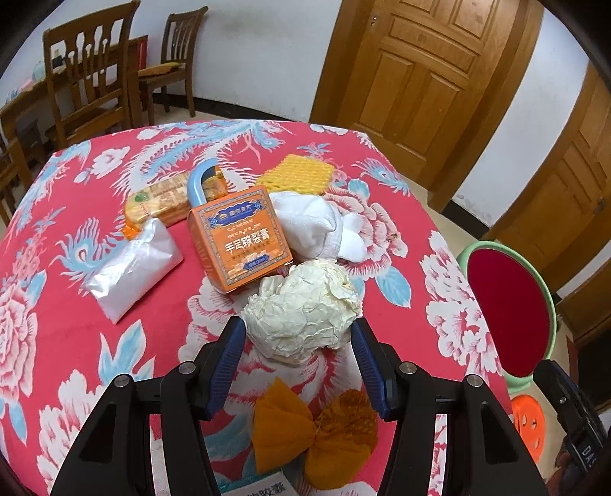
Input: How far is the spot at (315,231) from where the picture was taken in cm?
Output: 13 centimeters
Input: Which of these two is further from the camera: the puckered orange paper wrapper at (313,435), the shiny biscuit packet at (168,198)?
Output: The shiny biscuit packet
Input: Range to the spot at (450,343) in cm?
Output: 16 centimeters
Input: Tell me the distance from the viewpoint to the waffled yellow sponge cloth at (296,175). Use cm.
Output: 22 centimeters
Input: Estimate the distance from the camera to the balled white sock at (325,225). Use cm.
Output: 13 centimeters
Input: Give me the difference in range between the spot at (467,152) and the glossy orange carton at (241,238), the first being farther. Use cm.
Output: 81 centimeters
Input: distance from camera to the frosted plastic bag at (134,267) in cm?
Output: 12 centimeters
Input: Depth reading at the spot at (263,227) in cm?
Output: 13 centimeters
